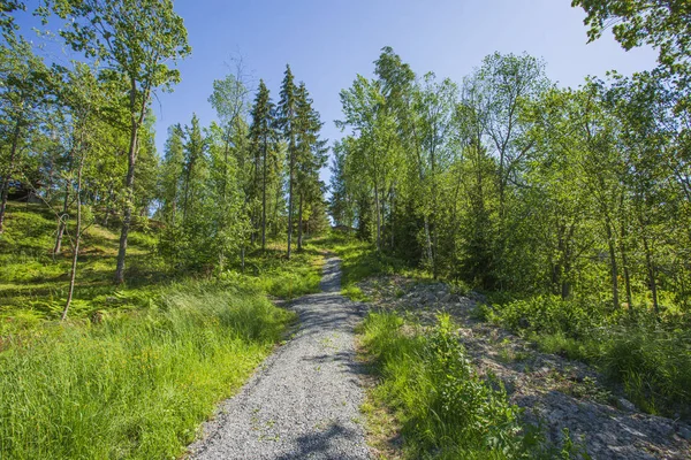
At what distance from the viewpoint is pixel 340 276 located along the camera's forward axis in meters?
17.0

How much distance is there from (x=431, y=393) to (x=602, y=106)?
31.7 feet

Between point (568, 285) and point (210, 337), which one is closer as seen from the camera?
point (210, 337)

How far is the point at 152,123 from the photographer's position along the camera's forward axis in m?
25.8

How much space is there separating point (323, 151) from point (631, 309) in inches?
1001

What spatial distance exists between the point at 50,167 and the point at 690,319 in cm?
2510

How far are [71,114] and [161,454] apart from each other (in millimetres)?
9298

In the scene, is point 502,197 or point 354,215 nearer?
point 502,197

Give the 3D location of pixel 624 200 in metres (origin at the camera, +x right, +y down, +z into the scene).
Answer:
(7.84, -0.82, 7.64)

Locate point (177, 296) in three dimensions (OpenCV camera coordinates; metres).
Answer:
(-5.18, 2.05, 8.41)

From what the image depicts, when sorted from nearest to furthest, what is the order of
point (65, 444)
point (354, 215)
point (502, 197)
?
point (65, 444)
point (502, 197)
point (354, 215)

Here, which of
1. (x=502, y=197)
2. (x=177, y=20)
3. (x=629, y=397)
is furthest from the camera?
(x=502, y=197)

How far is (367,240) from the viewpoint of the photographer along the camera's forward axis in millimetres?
32469

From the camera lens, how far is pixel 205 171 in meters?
26.5

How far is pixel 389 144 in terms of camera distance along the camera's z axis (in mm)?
17594

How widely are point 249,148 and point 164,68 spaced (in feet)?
43.3

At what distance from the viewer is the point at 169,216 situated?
35.4m

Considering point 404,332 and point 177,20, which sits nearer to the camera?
point 404,332

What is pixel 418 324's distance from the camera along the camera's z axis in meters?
6.76

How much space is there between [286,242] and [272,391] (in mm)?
26173

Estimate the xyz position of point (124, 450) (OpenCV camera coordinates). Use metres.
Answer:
(-2.35, 2.35, 2.90)

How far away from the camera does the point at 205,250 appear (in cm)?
1456

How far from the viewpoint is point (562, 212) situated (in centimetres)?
970
